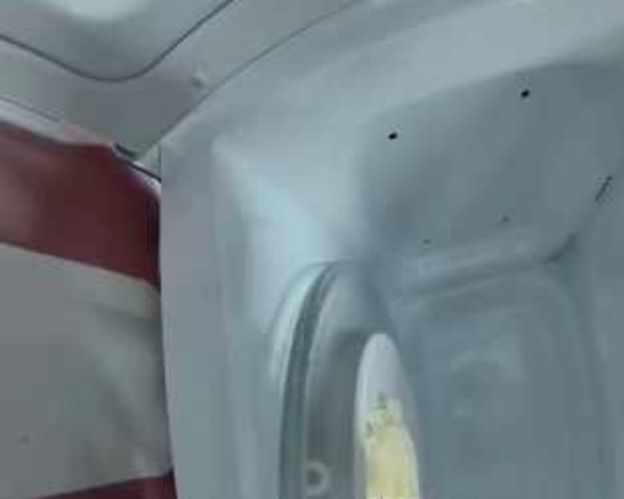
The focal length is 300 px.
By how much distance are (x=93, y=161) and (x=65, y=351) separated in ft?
0.246

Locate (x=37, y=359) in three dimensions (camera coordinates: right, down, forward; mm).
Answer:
(-79, 26, 62)

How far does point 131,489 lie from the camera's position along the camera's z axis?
6.6cm

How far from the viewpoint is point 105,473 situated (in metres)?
0.061

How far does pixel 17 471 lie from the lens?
0.041 m

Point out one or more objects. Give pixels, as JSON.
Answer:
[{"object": "white plate", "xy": [375, 377]}]

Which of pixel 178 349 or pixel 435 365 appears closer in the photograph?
pixel 178 349

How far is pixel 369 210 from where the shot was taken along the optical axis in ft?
0.630

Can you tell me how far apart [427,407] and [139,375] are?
0.276 metres

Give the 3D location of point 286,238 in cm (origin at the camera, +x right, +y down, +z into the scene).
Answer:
(-1.0, -0.5, 13.1)

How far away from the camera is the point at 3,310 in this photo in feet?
0.194

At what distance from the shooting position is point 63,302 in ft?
0.253

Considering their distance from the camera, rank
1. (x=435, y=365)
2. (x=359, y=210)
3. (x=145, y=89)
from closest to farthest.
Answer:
(x=145, y=89) → (x=359, y=210) → (x=435, y=365)

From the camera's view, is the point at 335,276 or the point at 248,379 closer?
the point at 248,379

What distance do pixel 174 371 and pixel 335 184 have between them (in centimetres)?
11.6

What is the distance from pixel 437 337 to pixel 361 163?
8.36 inches

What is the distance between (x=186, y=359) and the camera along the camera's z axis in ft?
0.257

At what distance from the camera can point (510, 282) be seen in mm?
271
